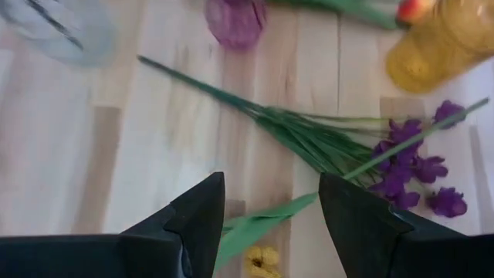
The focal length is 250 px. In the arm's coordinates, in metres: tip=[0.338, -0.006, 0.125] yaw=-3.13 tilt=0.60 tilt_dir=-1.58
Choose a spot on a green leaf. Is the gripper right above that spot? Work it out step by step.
Green leaf: at (255, 226)
Going straight down, the gripper lands at: (259, 196)
Offset right in the image ≈ -0.005 m
Offset up in the image ≈ -0.027 m
Image right, in the arm's axes = (cos(yaw), sin(yaw)) = (cos(-3.13), sin(-3.13)) = (-1.000, -0.012)
Image up, in the arm's axes = (-sin(yaw), cos(yaw)) = (0.012, -1.000)
Move = offset right · image right + offset up · image up = -0.005 · (-1.000, -0.012) + (-0.027) · (0.012, -1.000) = (0.005, 0.027) m
Target = tip + move = (0.338, -0.006) + (0.005, 0.027) = (0.343, 0.021) m
Length of the move = √(0.005² + 0.027²) = 0.027 m
Lined up (within 0.02 m)? 0.027 ≥ 0.02, so no
